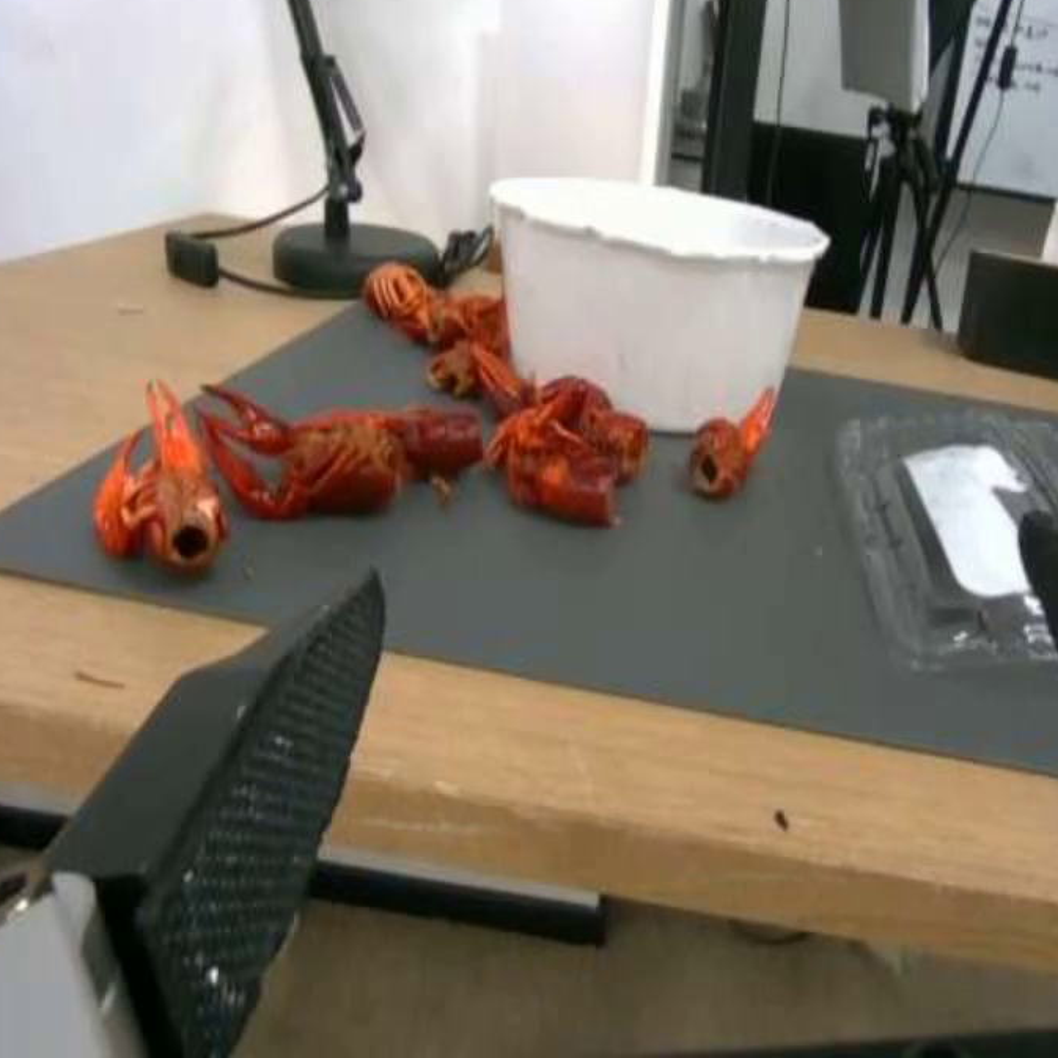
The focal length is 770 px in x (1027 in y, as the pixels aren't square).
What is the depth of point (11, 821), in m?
1.257
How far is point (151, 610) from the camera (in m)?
0.278
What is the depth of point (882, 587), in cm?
34.2
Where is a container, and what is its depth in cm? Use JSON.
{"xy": [662, 293], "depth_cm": 42.7}
